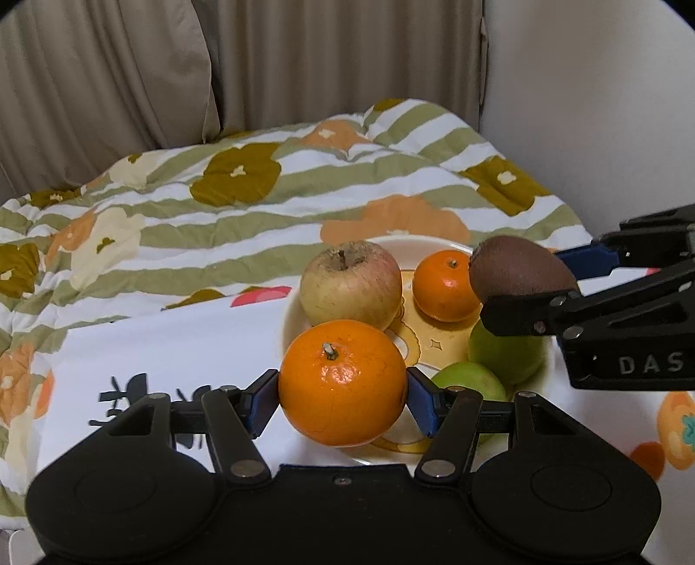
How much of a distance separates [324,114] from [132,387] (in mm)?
1187

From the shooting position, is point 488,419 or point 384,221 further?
point 384,221

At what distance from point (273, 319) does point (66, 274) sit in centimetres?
73.9

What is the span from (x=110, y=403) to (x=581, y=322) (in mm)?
319

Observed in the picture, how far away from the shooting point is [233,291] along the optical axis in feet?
1.837

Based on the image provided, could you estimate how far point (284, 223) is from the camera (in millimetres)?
654

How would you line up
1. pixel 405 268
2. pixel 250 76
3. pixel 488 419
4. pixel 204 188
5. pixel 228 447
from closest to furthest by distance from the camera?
pixel 228 447
pixel 488 419
pixel 405 268
pixel 204 188
pixel 250 76

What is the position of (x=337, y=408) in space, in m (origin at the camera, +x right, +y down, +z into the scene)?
(-0.002, 0.042, 0.122)

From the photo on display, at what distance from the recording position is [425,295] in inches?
9.36

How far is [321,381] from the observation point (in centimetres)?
12.6

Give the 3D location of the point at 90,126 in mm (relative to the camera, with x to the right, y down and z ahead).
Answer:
(-980, -679, 826)

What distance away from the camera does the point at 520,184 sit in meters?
0.677

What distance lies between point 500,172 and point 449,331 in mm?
686

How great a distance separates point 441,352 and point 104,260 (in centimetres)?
76.9

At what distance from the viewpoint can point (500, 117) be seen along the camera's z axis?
3.326 ft

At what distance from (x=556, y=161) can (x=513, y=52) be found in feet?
1.441

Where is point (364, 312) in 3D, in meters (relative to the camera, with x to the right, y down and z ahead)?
(0.014, 0.007, 0.205)

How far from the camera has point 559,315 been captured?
95 millimetres

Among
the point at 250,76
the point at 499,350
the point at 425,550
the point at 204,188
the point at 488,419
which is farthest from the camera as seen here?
the point at 250,76

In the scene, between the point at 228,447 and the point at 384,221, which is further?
the point at 384,221

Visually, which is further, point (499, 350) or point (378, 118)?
point (378, 118)

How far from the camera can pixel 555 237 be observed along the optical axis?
539 mm

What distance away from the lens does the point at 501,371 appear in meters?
0.185
